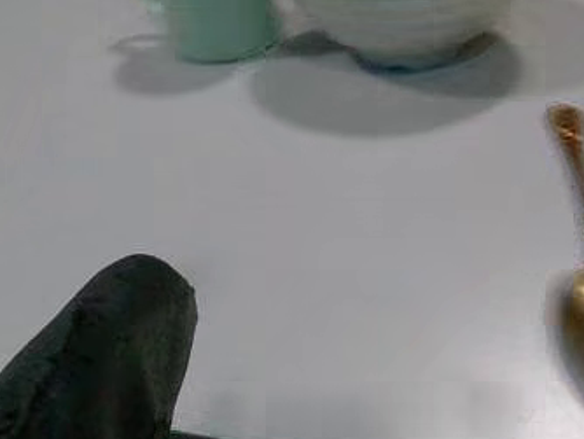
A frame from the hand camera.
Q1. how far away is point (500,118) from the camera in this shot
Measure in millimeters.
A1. Point (500,118) sits 354 millimeters from the camera.

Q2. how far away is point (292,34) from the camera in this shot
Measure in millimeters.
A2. Point (292,34) sits 472 millimeters from the camera.

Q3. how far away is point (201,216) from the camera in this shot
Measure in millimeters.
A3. Point (201,216) sits 329 millimeters from the camera.

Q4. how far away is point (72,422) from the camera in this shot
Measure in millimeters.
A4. Point (72,422) sits 69 millimeters from the camera.

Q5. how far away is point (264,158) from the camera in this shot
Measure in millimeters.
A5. Point (264,158) sits 362 millimeters from the camera.

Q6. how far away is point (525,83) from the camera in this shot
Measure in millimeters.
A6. Point (525,83) sits 379 millimeters from the camera.

